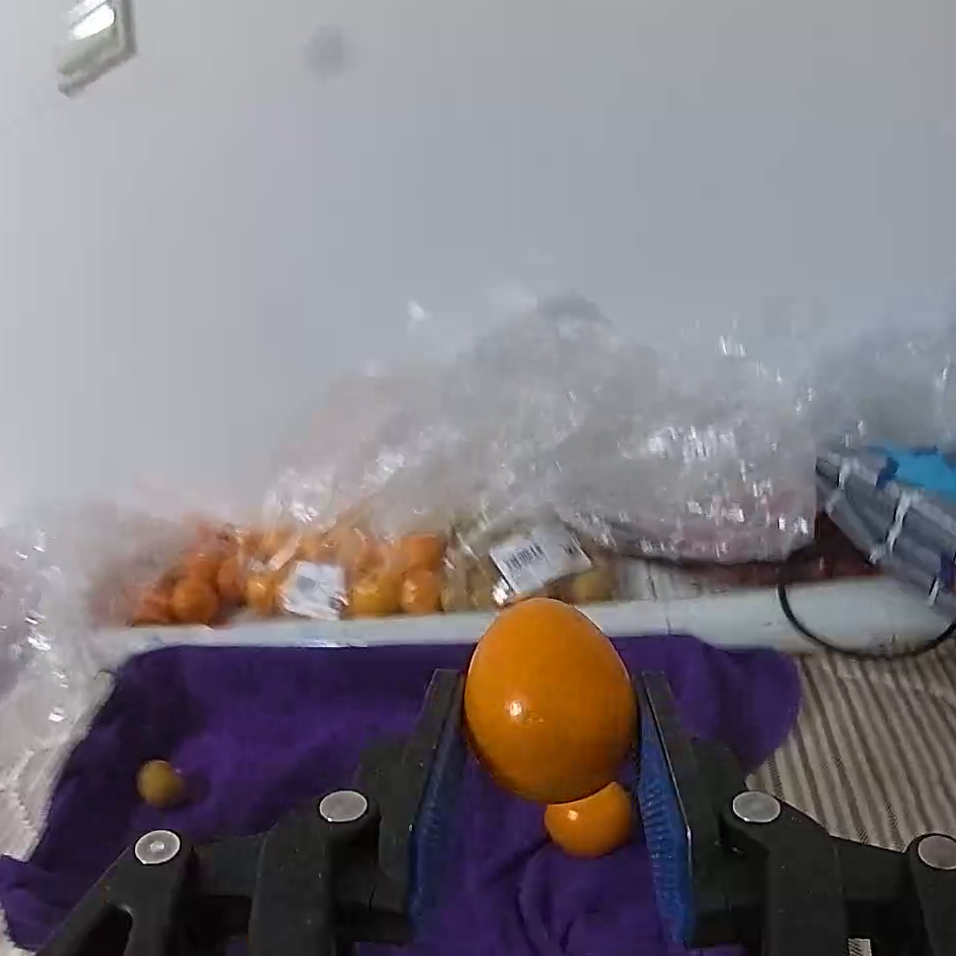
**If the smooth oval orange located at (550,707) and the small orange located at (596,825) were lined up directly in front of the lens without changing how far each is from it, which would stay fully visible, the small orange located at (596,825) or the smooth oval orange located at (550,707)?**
The smooth oval orange

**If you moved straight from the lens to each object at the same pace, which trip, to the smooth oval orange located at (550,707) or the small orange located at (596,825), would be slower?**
The small orange

